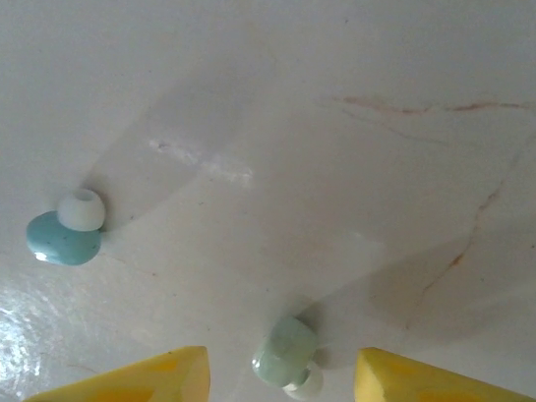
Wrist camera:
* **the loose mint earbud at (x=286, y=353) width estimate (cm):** 2.2
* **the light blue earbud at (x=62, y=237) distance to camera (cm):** 10.9
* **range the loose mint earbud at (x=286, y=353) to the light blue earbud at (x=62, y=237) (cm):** 7.1
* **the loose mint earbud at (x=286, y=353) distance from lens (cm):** 10.7
